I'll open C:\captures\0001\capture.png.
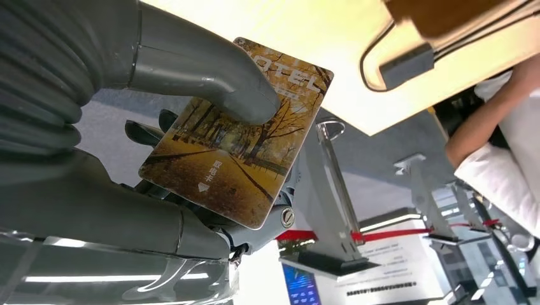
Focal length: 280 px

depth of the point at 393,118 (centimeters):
57.0
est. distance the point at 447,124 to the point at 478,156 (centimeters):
14.5
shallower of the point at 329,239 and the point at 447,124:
point at 447,124
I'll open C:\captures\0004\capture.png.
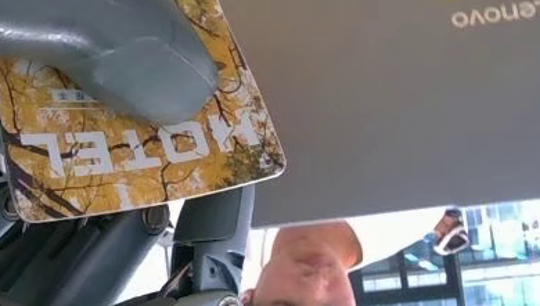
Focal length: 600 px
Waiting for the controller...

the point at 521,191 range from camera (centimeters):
37.7
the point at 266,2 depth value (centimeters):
40.9
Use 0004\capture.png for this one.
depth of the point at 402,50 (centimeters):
39.8
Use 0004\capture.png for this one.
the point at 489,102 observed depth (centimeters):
38.9
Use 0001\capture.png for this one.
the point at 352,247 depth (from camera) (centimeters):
136.4
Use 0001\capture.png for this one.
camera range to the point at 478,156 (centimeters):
76.5
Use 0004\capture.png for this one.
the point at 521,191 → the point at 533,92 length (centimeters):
6.2
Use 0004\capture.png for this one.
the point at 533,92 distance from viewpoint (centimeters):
38.9
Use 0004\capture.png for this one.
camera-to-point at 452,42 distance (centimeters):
39.8
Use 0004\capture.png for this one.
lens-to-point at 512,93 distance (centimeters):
38.9
